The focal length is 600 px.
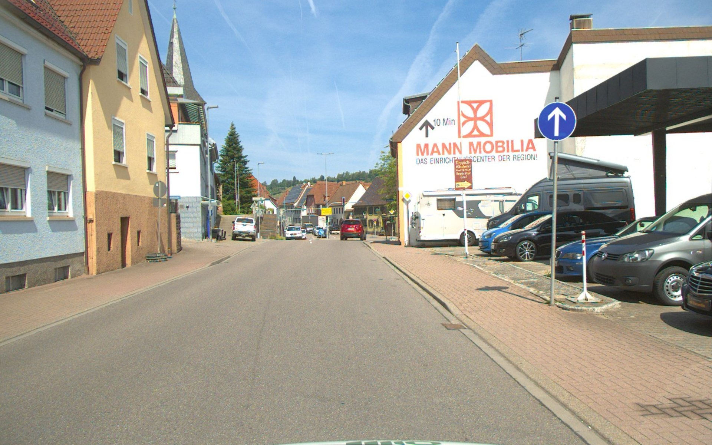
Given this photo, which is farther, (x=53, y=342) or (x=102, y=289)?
(x=102, y=289)

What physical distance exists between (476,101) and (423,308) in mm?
24749

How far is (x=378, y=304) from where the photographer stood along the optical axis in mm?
11089

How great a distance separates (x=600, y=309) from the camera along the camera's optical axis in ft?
31.4

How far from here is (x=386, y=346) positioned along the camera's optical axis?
24.6 feet

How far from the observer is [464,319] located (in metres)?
9.44

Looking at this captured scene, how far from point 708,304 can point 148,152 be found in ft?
66.6

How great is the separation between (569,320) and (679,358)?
2548 millimetres

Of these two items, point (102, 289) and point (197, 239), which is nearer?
point (102, 289)

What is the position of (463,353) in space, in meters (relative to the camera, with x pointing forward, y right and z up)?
(7.21, 1.23, -1.55)

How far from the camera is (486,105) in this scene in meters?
33.0

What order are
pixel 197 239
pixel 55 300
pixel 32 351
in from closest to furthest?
pixel 32 351
pixel 55 300
pixel 197 239

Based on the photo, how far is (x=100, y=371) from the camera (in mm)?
6476

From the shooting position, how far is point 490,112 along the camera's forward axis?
3299cm

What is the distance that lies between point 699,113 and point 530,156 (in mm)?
16172

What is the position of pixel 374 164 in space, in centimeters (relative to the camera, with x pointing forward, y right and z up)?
(5945, 128, 513)

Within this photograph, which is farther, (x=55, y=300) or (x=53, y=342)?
(x=55, y=300)

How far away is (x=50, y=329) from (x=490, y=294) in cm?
766

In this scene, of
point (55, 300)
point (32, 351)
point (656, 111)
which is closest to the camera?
point (32, 351)

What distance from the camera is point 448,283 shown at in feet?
45.2

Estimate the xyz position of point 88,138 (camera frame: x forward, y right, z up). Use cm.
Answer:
(1815, -829, 234)

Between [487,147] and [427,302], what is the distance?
2273cm

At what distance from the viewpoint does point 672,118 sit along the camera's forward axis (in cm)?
1776
